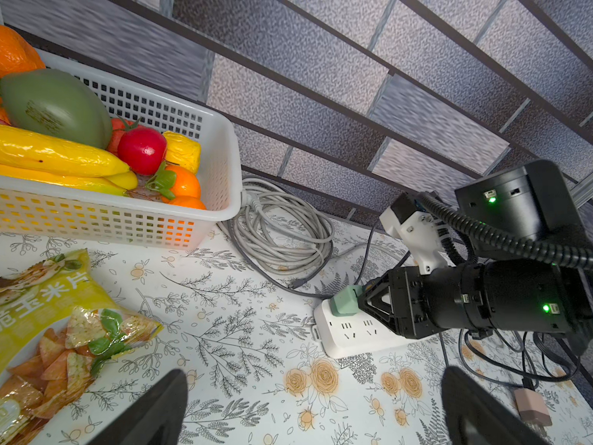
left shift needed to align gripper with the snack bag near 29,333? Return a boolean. true
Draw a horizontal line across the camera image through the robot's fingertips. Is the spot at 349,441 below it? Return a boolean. true
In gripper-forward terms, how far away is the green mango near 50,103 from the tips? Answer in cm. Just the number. 25.4
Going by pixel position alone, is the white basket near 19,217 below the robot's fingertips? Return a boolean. false
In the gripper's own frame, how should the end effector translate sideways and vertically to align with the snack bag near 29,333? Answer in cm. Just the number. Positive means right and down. -22.5, 7.4
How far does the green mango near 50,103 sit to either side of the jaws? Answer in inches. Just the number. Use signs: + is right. -11.3
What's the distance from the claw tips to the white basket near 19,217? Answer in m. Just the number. 0.348
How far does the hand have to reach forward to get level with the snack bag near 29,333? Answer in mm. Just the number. 90
